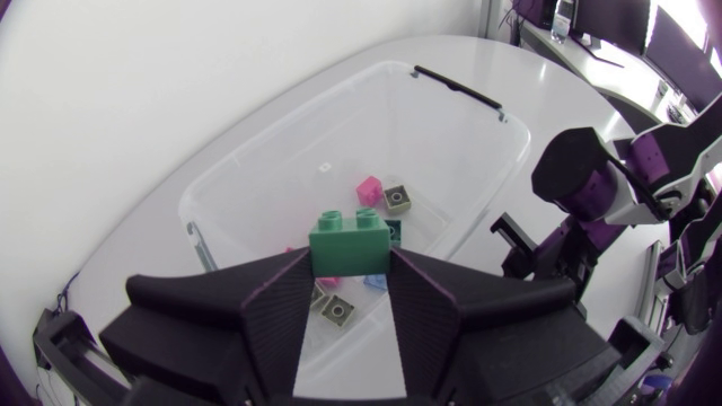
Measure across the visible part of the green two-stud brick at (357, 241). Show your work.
Physical span ≈ 3.1 cm
Endpoints: (310, 245), (391, 239)
Apparent span = √((391 − 310)² + (245 − 239)²) = 81 px
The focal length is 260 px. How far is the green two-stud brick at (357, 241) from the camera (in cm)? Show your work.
Distance = focal length × physical span / apparent span = 260 × 3.1 / 81 = 10.0 cm
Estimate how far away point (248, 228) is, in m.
0.259
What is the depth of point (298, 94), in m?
0.572
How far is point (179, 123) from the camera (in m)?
0.440
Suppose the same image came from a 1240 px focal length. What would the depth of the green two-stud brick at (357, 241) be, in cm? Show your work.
Distance = focal length × physical span / apparent span = 1240 × 3.1 / 81 = 47.5 cm
